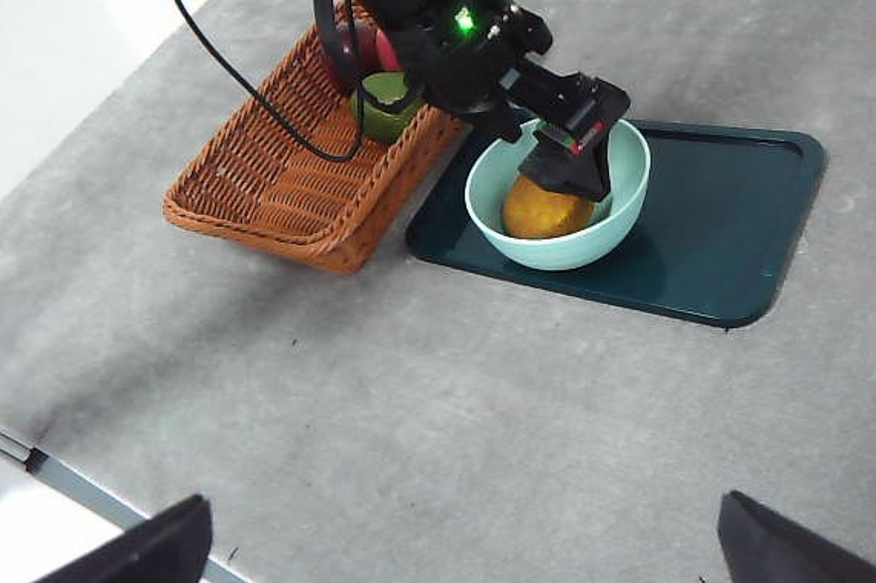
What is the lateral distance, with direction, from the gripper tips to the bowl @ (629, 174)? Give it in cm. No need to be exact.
11 cm right.
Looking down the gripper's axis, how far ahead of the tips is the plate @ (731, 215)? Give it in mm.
353 mm.
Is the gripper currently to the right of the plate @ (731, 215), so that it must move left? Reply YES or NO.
NO.
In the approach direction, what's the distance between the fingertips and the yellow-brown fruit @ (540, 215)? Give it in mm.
346 mm.
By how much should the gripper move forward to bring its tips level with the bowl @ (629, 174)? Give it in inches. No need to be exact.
14 in.
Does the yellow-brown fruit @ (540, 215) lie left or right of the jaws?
Right.
